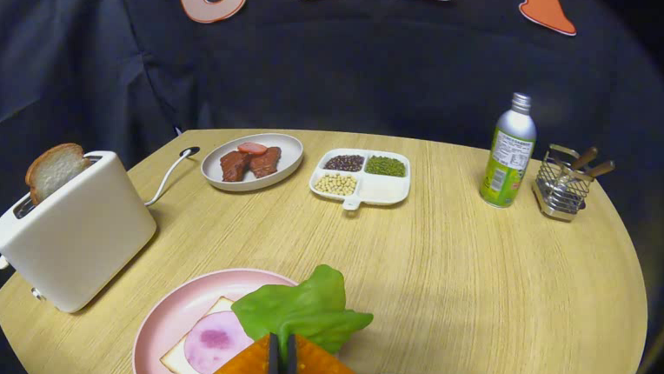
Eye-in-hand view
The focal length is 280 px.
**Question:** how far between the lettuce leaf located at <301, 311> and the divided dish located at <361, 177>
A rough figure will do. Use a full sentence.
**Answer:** The actual distance between the lettuce leaf located at <301, 311> and the divided dish located at <361, 177> is close to 32 centimeters.

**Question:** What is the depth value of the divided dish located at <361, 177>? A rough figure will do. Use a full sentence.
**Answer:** Measured from the camera, the divided dish located at <361, 177> is 45 centimeters away.

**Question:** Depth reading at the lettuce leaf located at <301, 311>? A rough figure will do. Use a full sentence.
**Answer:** Looking through the camera, the lettuce leaf located at <301, 311> is about 15 centimeters away.

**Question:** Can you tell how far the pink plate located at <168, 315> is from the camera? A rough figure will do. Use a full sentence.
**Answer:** From where the picture was taken, the pink plate located at <168, 315> is about 23 centimeters away.

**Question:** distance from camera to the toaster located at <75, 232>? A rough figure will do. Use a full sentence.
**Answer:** The estimated depth of the toaster located at <75, 232> from the camera is 23 centimeters.

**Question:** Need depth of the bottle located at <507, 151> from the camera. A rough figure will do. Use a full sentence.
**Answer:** From the look of it, the bottle located at <507, 151> is 32 centimeters from the camera.

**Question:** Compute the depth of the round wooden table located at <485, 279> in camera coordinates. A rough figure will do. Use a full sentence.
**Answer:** Looking through the camera, the round wooden table located at <485, 279> is about 28 centimeters away.

